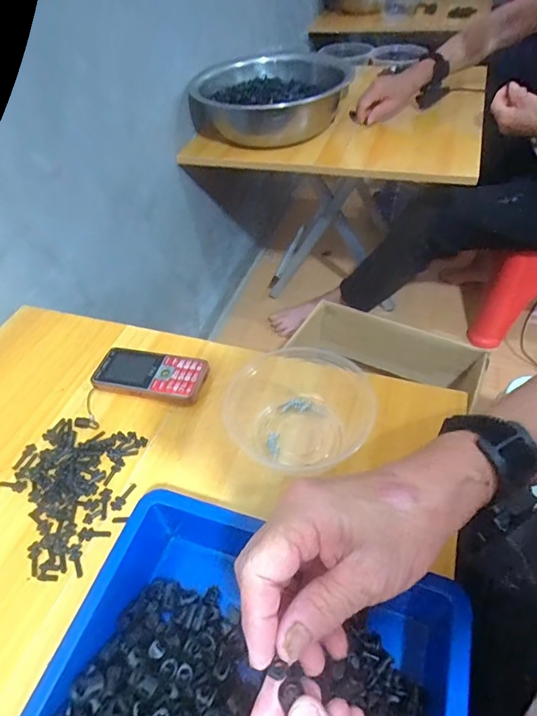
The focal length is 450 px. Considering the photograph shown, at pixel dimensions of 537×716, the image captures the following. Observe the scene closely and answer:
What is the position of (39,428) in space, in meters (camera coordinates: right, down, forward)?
(-0.251, 0.077, 0.491)

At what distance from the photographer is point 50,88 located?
2.122 ft

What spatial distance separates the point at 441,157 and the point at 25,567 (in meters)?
1.17

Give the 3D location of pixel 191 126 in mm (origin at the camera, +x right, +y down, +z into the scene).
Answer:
(-171, -513, 994)

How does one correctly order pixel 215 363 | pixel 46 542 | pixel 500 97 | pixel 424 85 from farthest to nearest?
pixel 424 85 > pixel 500 97 > pixel 215 363 > pixel 46 542

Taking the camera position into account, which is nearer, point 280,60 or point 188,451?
point 188,451

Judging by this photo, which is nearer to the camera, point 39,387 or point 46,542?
point 46,542

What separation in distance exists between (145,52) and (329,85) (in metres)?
0.43

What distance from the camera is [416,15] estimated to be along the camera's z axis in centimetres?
162.0

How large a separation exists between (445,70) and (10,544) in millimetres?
1136

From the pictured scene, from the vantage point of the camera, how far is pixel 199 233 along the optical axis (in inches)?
44.83

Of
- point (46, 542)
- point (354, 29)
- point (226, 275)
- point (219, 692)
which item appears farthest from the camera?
point (354, 29)

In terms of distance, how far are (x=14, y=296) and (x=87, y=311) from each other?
0.487 ft

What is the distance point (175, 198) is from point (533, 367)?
3.188ft

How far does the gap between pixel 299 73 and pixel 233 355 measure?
2.763ft

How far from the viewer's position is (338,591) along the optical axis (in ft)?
0.75

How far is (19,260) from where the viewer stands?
2.117 ft

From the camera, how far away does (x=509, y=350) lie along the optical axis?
3.816 feet

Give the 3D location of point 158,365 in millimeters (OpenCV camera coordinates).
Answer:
(-126, 9, 515)

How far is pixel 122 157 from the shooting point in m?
0.82

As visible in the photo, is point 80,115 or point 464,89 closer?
point 80,115

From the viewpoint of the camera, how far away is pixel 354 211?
1.49 metres

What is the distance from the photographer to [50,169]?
66.7 centimetres
